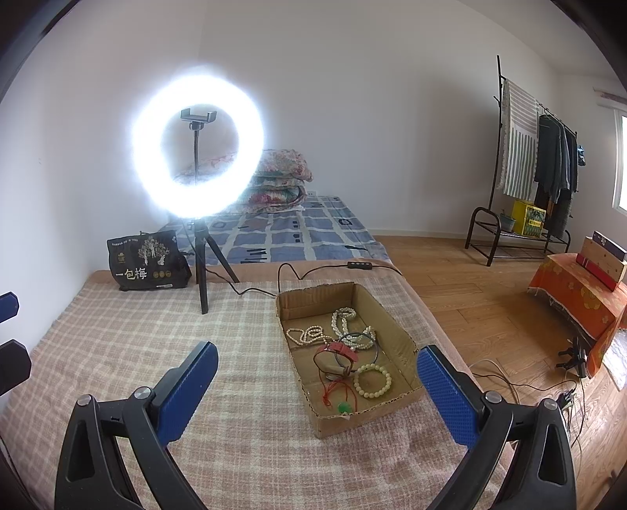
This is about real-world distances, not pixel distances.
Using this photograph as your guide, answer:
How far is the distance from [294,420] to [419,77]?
2068mm

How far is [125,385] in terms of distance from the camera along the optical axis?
281 mm

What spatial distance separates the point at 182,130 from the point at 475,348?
76.32 inches

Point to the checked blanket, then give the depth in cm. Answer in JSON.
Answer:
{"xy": [176, 353], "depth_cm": 36.6}

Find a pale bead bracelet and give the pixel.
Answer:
(372, 381)

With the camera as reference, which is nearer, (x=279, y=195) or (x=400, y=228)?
(x=279, y=195)

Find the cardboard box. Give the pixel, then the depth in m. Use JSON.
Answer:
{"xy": [345, 353], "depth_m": 0.321}

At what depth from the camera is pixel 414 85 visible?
50.02 inches

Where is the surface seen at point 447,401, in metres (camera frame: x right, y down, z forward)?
(0.050, 0.048, 0.072)

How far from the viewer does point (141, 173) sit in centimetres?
36.2

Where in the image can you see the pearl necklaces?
(341, 328)

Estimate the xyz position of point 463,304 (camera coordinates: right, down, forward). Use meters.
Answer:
(0.760, 0.162, 1.066)

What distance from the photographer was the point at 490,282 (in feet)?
4.127

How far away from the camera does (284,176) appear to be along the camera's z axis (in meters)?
1.106

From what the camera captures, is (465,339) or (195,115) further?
(465,339)

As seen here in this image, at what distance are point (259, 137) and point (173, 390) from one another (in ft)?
1.370

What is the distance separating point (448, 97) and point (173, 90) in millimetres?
1953

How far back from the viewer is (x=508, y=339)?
2.682 feet

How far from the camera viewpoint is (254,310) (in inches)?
19.29

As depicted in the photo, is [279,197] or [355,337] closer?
[355,337]

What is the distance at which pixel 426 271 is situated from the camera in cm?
136.5
